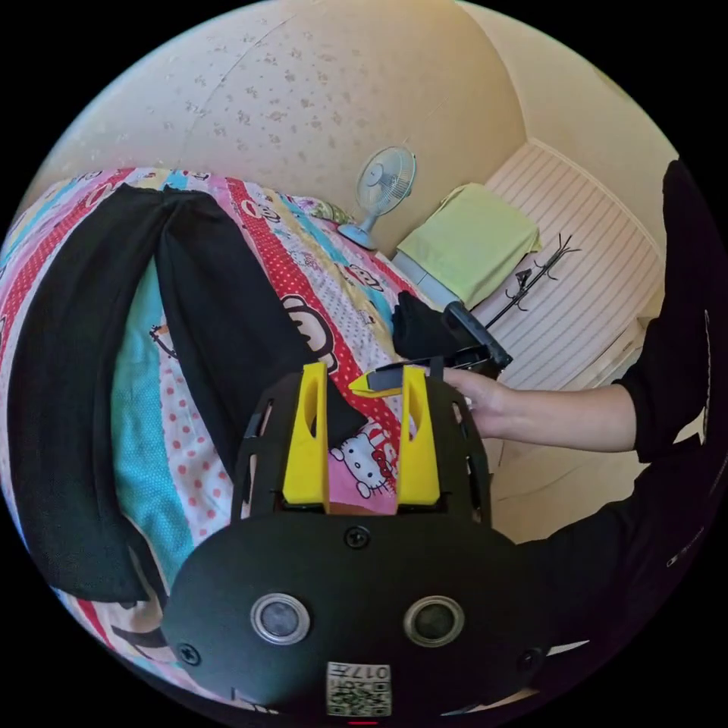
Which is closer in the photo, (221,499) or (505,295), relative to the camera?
(221,499)

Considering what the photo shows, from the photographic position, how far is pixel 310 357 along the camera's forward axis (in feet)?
1.07

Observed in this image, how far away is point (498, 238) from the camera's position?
1.43 metres

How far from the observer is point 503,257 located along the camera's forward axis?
143.1 cm

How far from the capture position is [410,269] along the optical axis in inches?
74.41

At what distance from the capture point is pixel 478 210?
4.858ft

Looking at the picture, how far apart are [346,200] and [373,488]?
1.66 meters

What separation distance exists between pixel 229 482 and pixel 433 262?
6.748ft

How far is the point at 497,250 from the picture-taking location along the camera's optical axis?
145.0 centimetres

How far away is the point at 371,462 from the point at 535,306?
212.8 cm

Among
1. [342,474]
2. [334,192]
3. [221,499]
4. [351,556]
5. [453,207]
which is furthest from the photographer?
[453,207]

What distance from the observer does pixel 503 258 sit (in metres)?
1.43

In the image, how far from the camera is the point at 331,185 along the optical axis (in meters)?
1.07

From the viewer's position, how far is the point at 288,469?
6.9 centimetres

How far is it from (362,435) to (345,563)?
25.9cm

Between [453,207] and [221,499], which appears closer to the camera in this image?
[221,499]

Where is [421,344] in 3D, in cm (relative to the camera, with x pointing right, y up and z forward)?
(13.8, 7.0, 53.5)

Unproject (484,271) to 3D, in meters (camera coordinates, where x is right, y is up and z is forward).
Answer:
(0.980, 0.839, 1.528)

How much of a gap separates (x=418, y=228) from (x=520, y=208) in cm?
112.7

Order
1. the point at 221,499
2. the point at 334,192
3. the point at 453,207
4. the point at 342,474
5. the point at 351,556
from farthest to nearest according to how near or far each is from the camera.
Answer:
1. the point at 453,207
2. the point at 334,192
3. the point at 342,474
4. the point at 221,499
5. the point at 351,556

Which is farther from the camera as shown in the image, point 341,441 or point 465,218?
point 465,218

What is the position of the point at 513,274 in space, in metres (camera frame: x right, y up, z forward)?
(1.293, 0.861, 1.528)

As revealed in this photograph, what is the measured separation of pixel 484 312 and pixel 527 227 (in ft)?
3.02
